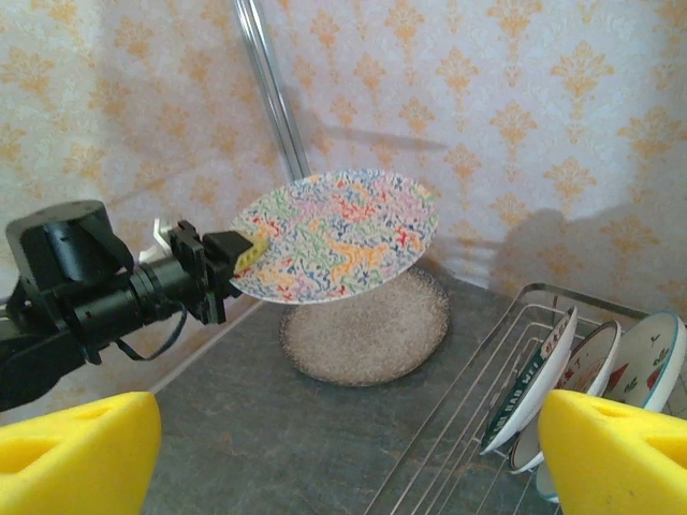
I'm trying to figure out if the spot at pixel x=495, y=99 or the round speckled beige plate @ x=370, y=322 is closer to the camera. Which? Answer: the spot at pixel x=495, y=99
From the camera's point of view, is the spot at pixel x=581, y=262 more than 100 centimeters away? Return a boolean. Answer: false
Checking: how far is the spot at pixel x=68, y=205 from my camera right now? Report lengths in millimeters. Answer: 351 millimeters
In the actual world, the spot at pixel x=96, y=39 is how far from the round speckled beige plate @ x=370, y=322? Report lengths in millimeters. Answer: 555 millimeters
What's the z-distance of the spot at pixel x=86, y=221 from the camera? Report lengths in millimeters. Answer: 326 millimeters
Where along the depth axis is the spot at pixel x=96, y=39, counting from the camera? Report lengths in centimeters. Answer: 55.1 centimeters
